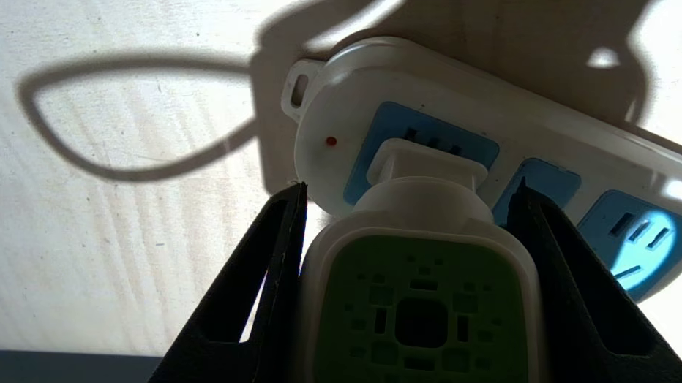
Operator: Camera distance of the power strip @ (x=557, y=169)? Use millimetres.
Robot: approx. 140 millimetres
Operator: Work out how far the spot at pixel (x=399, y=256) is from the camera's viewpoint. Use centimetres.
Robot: approx. 8.5 centimetres
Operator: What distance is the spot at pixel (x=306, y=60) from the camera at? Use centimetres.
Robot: approx. 15.2 centimetres
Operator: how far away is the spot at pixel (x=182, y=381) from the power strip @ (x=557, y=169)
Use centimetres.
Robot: approx. 11.8 centimetres
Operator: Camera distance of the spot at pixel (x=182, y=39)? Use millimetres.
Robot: approx. 153 millimetres
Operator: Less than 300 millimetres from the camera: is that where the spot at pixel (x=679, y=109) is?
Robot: yes
